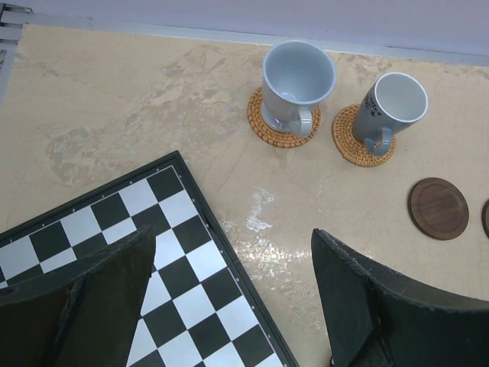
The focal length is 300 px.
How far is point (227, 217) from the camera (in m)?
0.385
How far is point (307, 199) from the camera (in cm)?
40.4
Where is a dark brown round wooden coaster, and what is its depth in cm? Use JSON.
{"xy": [437, 206], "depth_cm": 41.7}
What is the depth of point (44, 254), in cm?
32.9
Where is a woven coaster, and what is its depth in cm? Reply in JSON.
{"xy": [279, 139], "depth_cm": 41.9}
